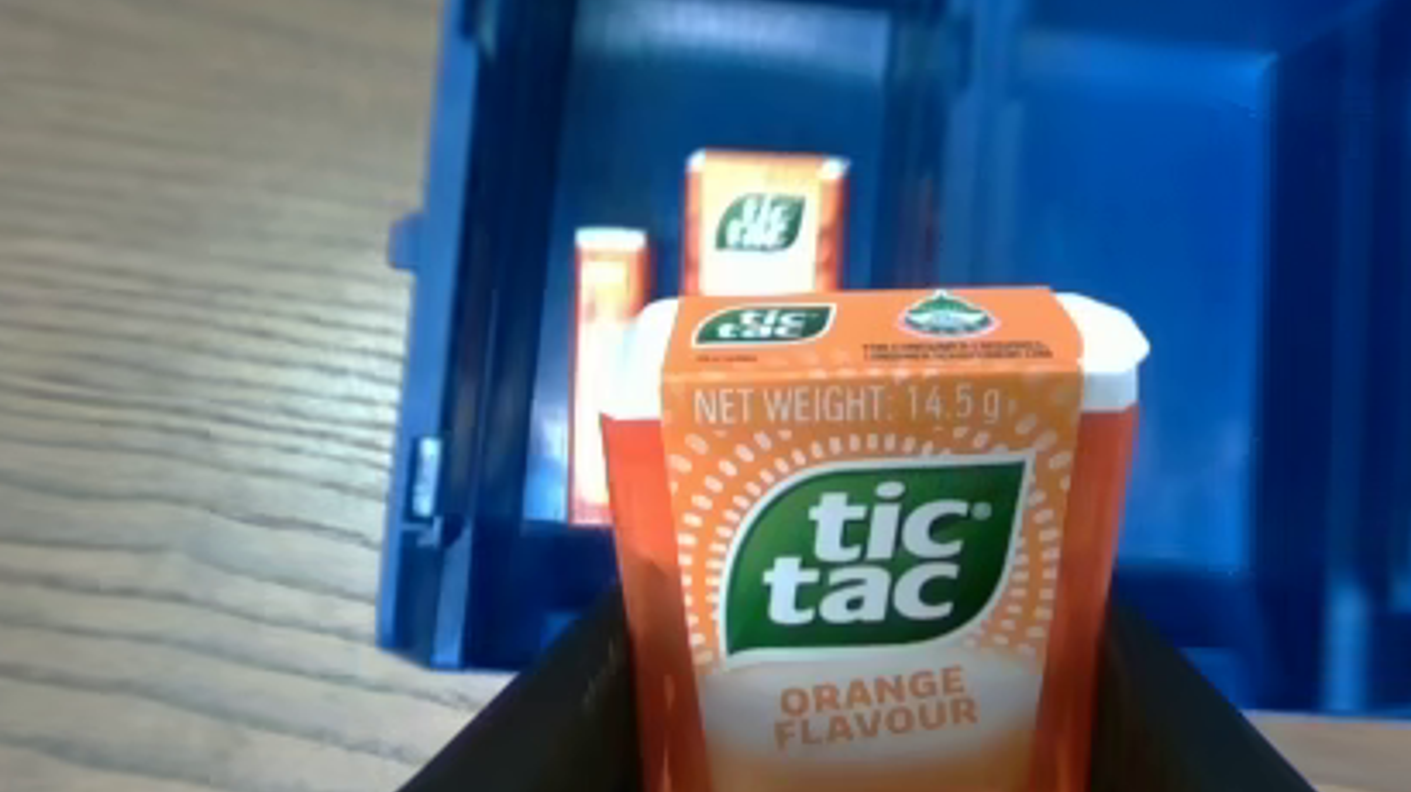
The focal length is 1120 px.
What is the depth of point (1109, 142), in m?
0.290
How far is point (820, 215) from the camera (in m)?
0.260
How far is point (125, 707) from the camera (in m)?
0.258
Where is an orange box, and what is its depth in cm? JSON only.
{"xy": [865, 435], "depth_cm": 7.5}
